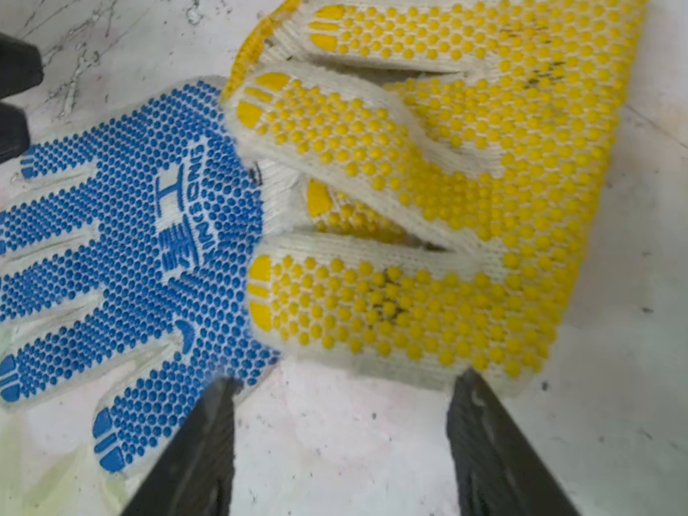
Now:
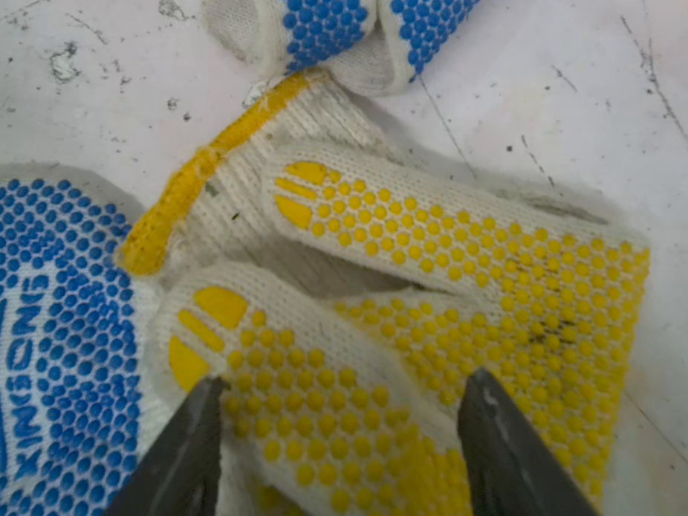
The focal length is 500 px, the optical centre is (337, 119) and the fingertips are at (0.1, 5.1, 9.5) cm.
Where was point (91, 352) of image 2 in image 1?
[230, 180]
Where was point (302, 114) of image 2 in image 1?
out of view
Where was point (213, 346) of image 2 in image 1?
[265, 100]
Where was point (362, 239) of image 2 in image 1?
[378, 49]
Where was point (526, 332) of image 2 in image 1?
[522, 82]
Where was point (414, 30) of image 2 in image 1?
out of view
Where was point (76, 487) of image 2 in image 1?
[238, 259]
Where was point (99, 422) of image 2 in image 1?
[242, 224]
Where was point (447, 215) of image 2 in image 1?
[443, 12]
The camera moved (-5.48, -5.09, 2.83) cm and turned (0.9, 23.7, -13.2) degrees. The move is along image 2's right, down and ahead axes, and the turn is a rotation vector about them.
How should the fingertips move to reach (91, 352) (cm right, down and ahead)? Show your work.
In image 1: (230, 180)
Lens distortion: small
With the camera's turn undone = (230, 180) rotated by (-0.9, -23.7, 13.2) degrees = (-38, 143)
Disparity in y = 143 - 352 = -209 px
Pixels from centre = 143 - 119 = 24 px
Depth = (focal length · move down - pixels from centre · move ahead) / disparity = (500 · (-5.09) - 24 · 2.83) / (-209) = (-2545 - 67.92) / (-209) = -2612.92 / (-209) = 12.5 cm
Right of the camera ≈ -6.2 cm
Down from the camera ≈ 5.4 cm
From the fingertips = (right, down, depth) - fingertips = (-6.2, 5.4, 12.5) - (0.1, 5.1, 9.5) = (-6.3, 0.3, 3.0) cm
Between the fingers? no
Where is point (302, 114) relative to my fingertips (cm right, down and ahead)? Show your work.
In image 1: out of view, so can't triangulate
Depth by eye ≈ 14.2 cm
Right of the camera = (x - centre x) · depth / focal length = (302 - 337) · 14.2 / 500 = -1.0 cm
Down from the camera = (y - centre y) · depth / focal length = (114 - 119) · 14.2 / 500 = -0.1 cm
From the fingertips = (right, down, depth) - fingertips = (-1.0, -0.1, 14.2) - (0.1, 5.1, 9.5) = (-1.1, -5.2, 4.7) cm
Between the fingers? no
